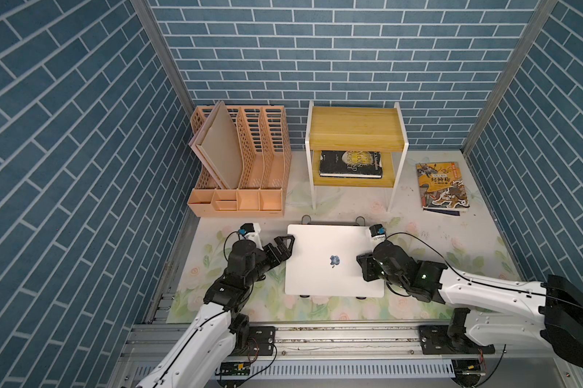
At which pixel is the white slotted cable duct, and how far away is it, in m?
(407, 368), 0.714 m
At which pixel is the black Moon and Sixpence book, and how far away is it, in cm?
(351, 164), 94.1 cm
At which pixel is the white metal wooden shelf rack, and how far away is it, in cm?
(329, 128), 83.6 cm
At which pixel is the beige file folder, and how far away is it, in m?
(221, 147), 1.012 m
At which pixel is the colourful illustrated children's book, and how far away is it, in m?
(442, 186), 1.086 m
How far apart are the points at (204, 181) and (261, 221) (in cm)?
29.5
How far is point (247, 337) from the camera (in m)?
0.69
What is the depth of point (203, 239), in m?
0.95
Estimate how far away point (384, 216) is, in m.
1.02
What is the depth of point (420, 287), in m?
0.59
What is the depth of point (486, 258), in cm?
91.9
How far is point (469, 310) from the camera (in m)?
0.66
